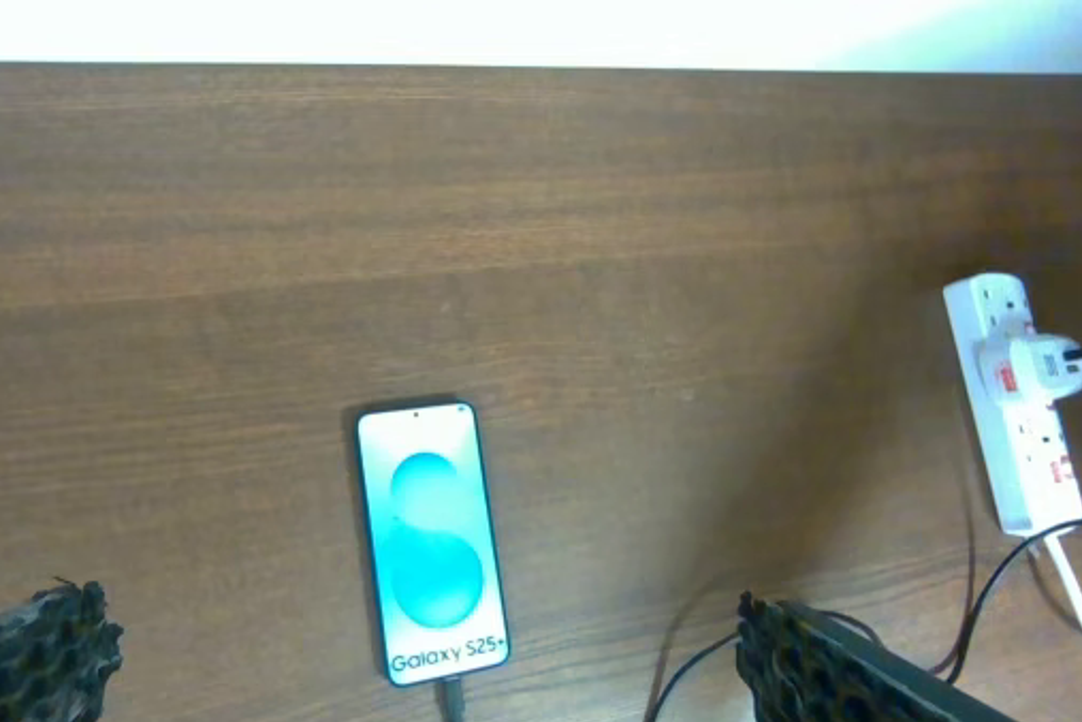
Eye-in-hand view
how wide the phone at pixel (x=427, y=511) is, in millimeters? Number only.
75

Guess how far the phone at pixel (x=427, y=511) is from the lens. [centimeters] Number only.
41.2

